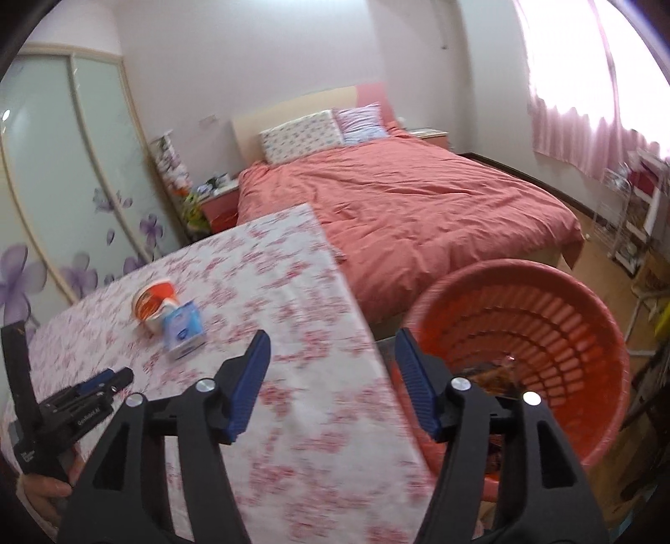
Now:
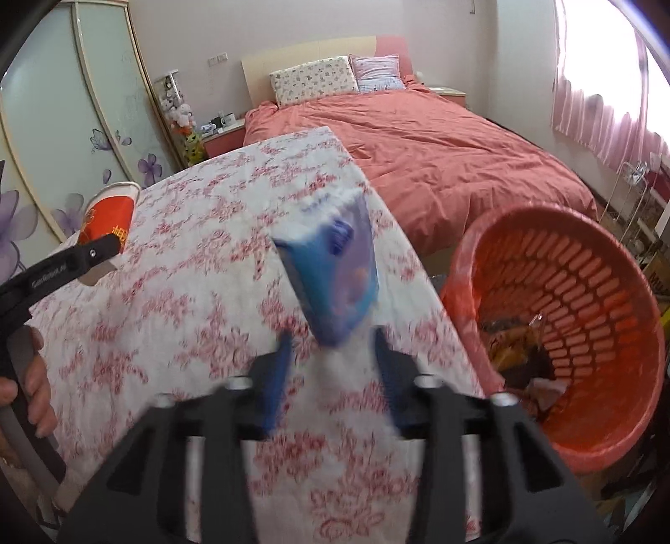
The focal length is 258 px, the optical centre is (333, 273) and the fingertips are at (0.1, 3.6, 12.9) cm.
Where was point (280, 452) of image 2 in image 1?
[265, 478]
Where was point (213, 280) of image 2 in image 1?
[215, 358]
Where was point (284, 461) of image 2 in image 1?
[268, 484]
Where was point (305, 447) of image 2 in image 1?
[281, 475]
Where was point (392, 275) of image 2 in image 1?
[344, 353]
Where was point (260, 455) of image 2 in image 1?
[252, 480]
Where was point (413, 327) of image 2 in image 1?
[358, 393]
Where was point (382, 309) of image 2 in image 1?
[335, 380]
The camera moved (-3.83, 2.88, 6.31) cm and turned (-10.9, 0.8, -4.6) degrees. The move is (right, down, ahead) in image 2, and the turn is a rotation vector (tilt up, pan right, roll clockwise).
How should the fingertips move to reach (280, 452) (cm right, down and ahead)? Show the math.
Match in image 1: (265, 478)
Lens distortion: too large to triangulate
Depth by eye: about 11.3 cm
Right of the camera: about -2.9 cm
Down from the camera: about 9.7 cm
Offset = (right, down, depth) - fingertips = (-2.9, 9.7, 11.3) - (0.1, 3.6, 12.9) = (-3.0, 6.1, -1.6) cm
Is that point where the fingertips would close? no
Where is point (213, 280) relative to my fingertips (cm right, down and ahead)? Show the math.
Match in image 1: (215, 358)
Lens distortion: too large to triangulate
Depth by eye: about 20.6 cm
Right of the camera: about -10.4 cm
Down from the camera: about 0.6 cm
Offset = (right, down, depth) - fingertips = (-10.4, 0.6, 20.6) - (0.1, 3.6, 12.9) = (-10.5, -3.0, 7.7) cm
Is that point where the fingertips would close? no
